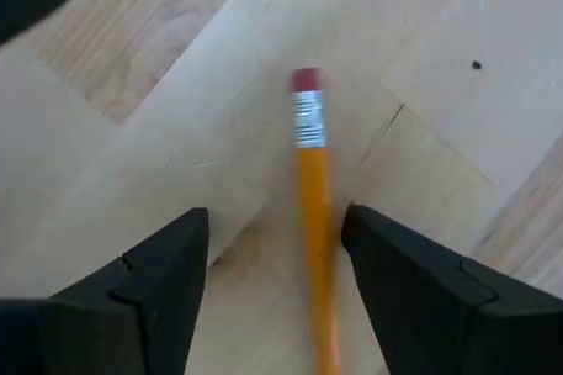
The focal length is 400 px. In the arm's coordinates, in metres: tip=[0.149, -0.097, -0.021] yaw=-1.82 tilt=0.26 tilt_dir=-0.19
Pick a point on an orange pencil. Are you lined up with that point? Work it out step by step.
Orange pencil: pixel (312, 221)
Where the gripper would land: (282, 226)
Gap right in the image ≈ 0.008 m
Gap up in the image ≈ 0.003 m
Image right, in the arm's axes = (cos(yaw), sin(yaw)) = (cos(-1.82), sin(-1.82)) = (-0.247, -0.969)
Image up, in the arm's axes = (-sin(yaw), cos(yaw)) = (0.969, -0.247)
Move = gap right · image right + gap up · image up = 0.008 · (-0.247, -0.969) + 0.003 · (0.969, -0.247) = (0.001, -0.008) m
Goal = tip + move = (0.149, -0.097) + (0.001, -0.008) = (0.150, -0.105) m
Length of the move = √(0.001² + (-0.008)²) = 0.008 m
Lined up (within 0.02 m)? 0.008 < 0.02, so yes
